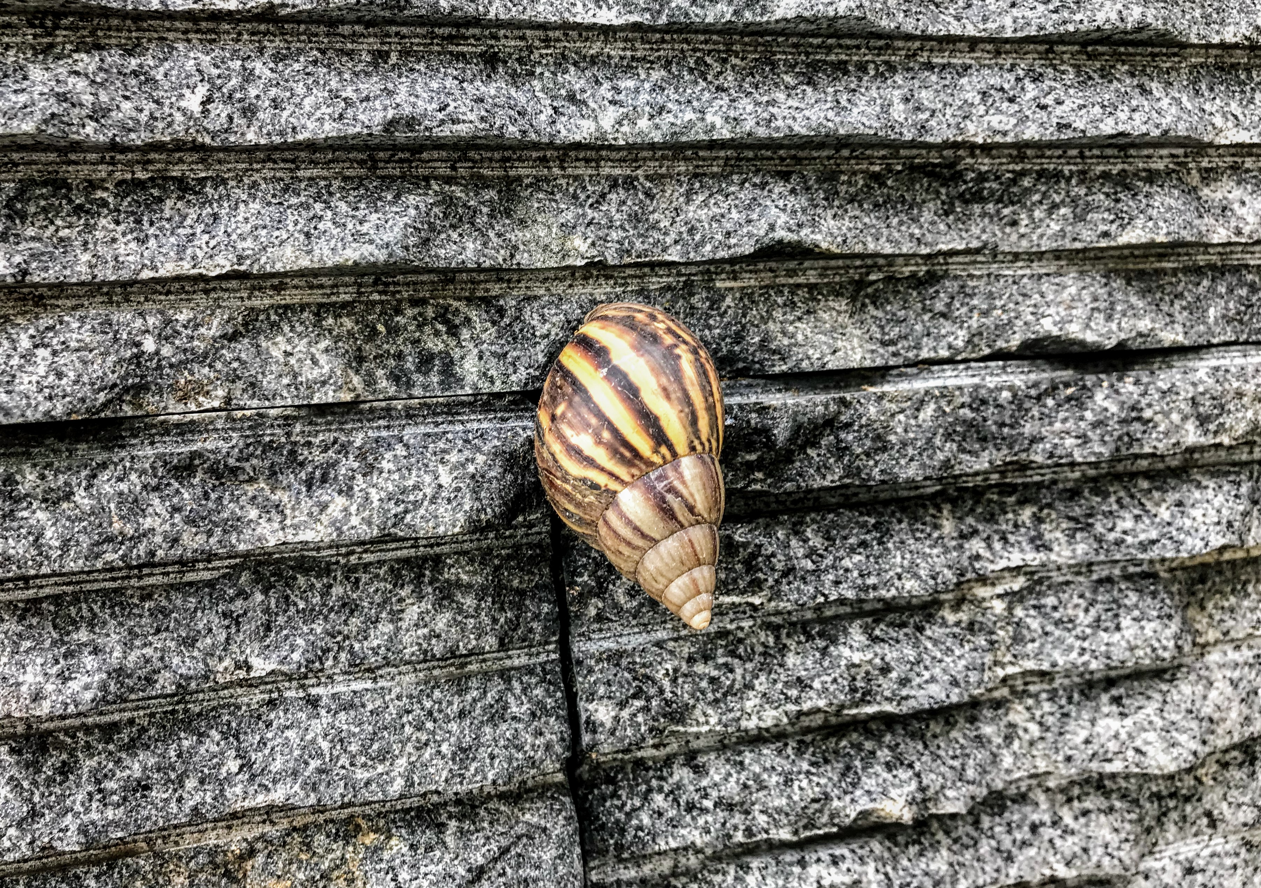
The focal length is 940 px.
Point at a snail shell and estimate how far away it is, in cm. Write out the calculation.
Location: (638, 452)
Endpoints: (605, 305), (694, 628)
Size in the image = √((694 - 605)² + (628 - 305)²) = 335 px
Physical size ≈ 7.3 cm
Depth = focal length · physical size / size in the image = 940 · 7.3 / 335 = 20.5 cm
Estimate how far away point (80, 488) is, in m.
0.215
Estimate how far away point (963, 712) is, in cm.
26.8
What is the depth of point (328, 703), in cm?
23.2
